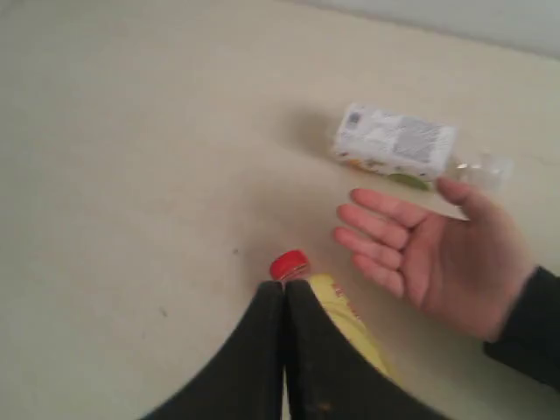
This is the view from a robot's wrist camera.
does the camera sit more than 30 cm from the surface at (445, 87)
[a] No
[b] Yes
[b] Yes
